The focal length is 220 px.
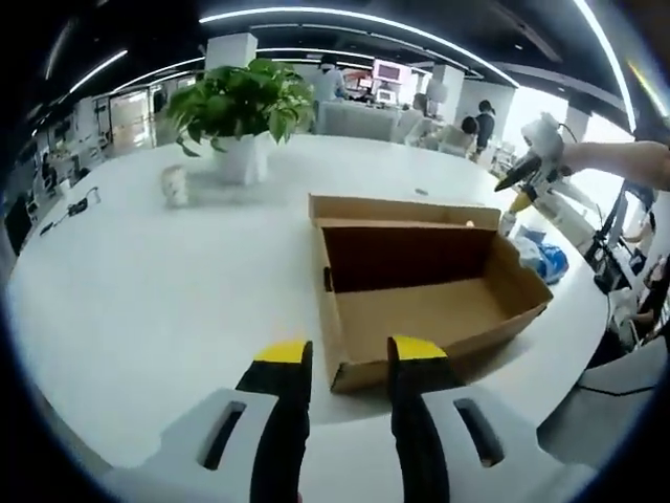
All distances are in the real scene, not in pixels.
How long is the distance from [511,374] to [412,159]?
84.3 centimetres

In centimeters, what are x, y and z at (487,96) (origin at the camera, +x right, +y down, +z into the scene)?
(385.2, -393.8, 408.9)

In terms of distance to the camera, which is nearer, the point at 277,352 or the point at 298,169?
the point at 277,352

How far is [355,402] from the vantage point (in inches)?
7.02

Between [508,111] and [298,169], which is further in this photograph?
[508,111]

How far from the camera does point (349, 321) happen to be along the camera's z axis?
0.827 ft

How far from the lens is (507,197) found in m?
0.743

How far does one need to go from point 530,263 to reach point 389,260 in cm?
27.5

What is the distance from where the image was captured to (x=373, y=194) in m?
0.527

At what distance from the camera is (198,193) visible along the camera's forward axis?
442 millimetres

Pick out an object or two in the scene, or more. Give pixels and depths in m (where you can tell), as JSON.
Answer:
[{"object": "potted plant", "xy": [247, 105], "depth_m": 0.354}, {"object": "brown cardboard shoe box", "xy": [419, 303], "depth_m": 0.284}, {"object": "white table", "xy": [157, 294], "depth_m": 0.224}, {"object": "small glass", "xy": [174, 183]}]

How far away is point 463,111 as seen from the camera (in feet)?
16.050

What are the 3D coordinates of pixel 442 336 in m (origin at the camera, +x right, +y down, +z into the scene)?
(0.124, 0.119, 0.244)

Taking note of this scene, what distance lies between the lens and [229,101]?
326 mm

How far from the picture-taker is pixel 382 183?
0.588m

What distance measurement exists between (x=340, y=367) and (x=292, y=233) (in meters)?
0.271

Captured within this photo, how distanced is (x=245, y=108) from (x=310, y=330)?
421 mm
